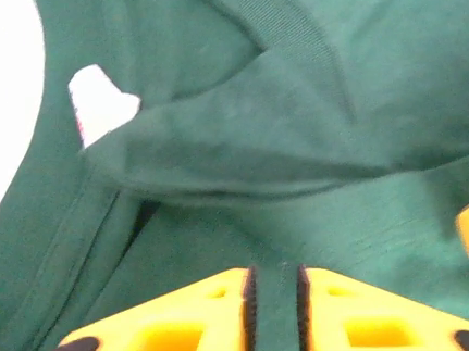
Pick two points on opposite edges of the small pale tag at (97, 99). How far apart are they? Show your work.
Real size: about 2.3 cm
Edge pixels: (79, 70), (115, 128)
Apparent size = sqrt((115 - 79)^2 + (128 - 70)^2) = 68 px
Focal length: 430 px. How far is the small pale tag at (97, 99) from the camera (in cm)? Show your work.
Distance = focal length * real size / apparent size = 430 * 2.3 / 68 = 14.5 cm
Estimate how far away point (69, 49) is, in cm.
14.4
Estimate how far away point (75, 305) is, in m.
0.120
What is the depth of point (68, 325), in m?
0.118
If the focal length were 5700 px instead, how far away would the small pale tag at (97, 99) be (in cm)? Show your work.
Distance = focal length * real size / apparent size = 5700 * 2.3 / 68 = 192.8 cm
